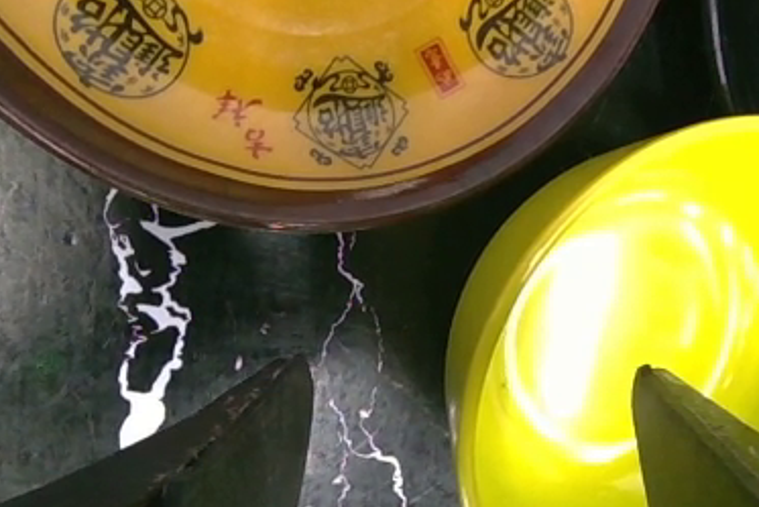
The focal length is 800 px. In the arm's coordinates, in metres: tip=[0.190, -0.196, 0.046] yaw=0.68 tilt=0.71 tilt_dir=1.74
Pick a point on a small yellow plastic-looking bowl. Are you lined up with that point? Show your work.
Small yellow plastic-looking bowl: at (743, 253)
Where the gripper would land if lowered straight down: (441, 355)
Error right in the picture ≈ 0.080 m
Error up in the picture ≈ 0.015 m
Picture right, in the arm's axes = (cos(yaw), sin(yaw)) = (cos(0.68), sin(0.68)) = (0.778, 0.629)
Picture up, in the arm's axes = (-sin(yaw), cos(yaw)) = (-0.629, 0.778)
Move = error right * picture right + error up * picture up = 0.080 * (0.778, 0.629) + 0.015 * (-0.629, 0.778) = (0.053, 0.062) m
Target = tip + move = (0.190, -0.196) + (0.053, 0.062) = (0.243, -0.134) m
Length of the move = sqrt(0.053^2 + 0.062^2) = 0.082 m
Lined up (within 0.02 m)? 0.082 >= 0.02, so no
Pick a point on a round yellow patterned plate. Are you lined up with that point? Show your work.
Round yellow patterned plate: at (287, 9)
Where the gripper would land if lowered straight down: (441, 355)
Error right in the picture ≈ -0.026 m
Error up in the picture ≈ 0.069 m
Picture right, in the arm's axes = (cos(yaw), sin(yaw)) = (cos(0.68), sin(0.68)) = (0.778, 0.629)
Picture up, in the arm's axes = (-sin(yaw), cos(yaw)) = (-0.629, 0.778)
Move = error right * picture right + error up * picture up = -0.026 * (0.778, 0.629) + 0.069 * (-0.629, 0.778) = (-0.064, 0.037) m
Target = tip + move = (0.190, -0.196) + (-0.064, 0.037) = (0.126, -0.159) m
Length of the move = sqrt((-0.064)^2 + 0.037^2) = 0.074 m
Lined up (within 0.02 m)? 0.074 >= 0.02, so no
